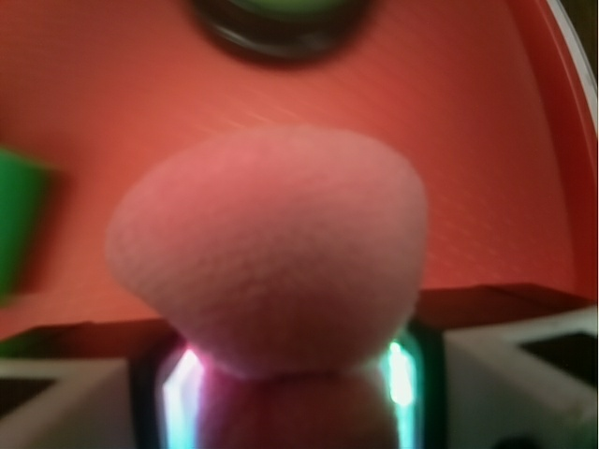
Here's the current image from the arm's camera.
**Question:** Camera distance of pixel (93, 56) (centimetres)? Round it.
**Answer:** Estimated at 12 centimetres.

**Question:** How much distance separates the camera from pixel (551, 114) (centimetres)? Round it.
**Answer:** Around 13 centimetres.

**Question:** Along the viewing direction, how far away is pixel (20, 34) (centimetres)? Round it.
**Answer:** About 12 centimetres.

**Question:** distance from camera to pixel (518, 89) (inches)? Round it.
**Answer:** About 5 inches from the camera.

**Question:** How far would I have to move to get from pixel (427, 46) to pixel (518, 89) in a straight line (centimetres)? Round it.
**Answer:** Somewhere around 5 centimetres.

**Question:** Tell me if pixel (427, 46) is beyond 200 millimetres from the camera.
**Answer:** No

